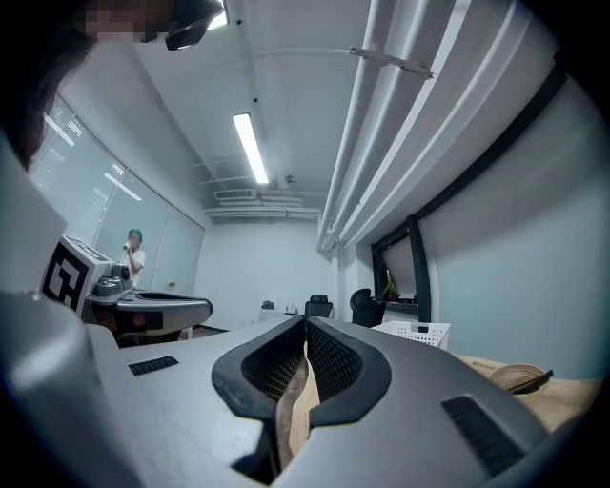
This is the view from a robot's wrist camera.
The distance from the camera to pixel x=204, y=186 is 284.4 centimeters.
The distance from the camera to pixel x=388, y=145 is 76.6 centimeters.
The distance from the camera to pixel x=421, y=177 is 76.8 centimeters.
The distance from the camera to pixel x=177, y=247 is 221.4 centimeters.
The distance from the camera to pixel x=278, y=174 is 278.9 centimeters.
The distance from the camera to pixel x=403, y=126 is 66.4 centimeters.
